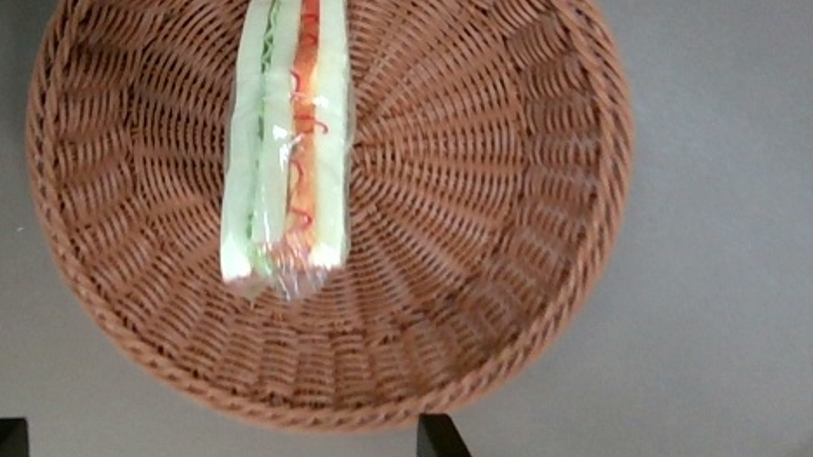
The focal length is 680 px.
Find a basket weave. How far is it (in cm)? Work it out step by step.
Pixel: (494, 145)
Opposite edges: (28, 139), (629, 139)
Apparent size = 629 - 28 = 601 px
Physical size: about 29.0 cm
Distance from the camera = focal length * physical size / apparent size = 680 * 29.0 / 601 = 32.8 cm
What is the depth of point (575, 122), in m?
0.33
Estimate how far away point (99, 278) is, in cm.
35.7
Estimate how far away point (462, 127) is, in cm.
35.4
